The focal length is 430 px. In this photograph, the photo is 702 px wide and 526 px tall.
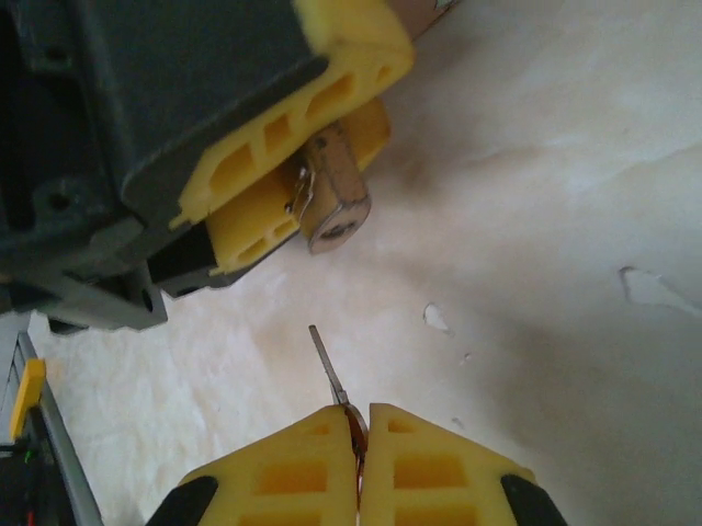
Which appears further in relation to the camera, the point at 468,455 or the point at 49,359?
the point at 49,359

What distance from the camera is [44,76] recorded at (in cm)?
6.8

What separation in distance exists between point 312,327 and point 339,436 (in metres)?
0.081

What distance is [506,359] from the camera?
0.106 meters

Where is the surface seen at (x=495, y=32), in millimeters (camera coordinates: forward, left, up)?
(122, -41, 67)

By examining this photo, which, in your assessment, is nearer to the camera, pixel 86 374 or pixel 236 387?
pixel 236 387

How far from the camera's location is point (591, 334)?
0.305ft

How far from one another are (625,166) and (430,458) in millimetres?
75

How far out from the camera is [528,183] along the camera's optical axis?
109mm

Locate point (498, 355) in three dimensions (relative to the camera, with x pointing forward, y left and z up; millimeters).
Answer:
(107, -37, -22)

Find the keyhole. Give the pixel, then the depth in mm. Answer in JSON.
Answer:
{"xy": [336, 233], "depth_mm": 99}

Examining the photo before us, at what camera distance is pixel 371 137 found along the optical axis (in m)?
0.119

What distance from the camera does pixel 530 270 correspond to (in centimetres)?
10.5

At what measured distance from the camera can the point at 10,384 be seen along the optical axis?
60.6 cm

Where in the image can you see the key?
(327, 367)

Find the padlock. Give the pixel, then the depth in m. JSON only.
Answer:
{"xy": [332, 203], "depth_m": 0.086}

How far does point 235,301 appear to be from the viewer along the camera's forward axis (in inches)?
7.92

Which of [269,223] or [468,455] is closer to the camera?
[468,455]

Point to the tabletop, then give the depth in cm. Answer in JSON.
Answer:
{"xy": [548, 220], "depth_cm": 10.4}

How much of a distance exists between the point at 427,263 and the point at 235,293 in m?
0.108

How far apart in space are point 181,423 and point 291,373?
9.5 cm
